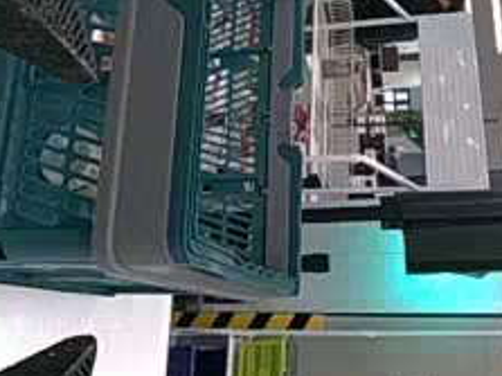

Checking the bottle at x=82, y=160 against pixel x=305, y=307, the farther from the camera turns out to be pixel x=305, y=307.
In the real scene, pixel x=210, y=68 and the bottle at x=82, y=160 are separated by 36.0 cm, point to point.
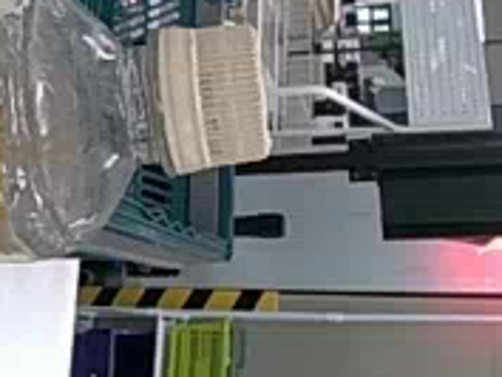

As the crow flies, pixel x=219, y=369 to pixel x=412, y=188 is 82.7 cm.
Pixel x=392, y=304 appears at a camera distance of 224.1 cm.
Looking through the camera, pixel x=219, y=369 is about 193.9 cm away.
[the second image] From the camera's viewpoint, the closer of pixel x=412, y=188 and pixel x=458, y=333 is pixel x=412, y=188.
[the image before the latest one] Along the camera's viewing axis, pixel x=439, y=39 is 171.7 cm out.
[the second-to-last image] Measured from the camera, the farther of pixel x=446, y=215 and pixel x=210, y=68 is pixel x=446, y=215.
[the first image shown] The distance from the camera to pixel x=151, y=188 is 28.7 cm.
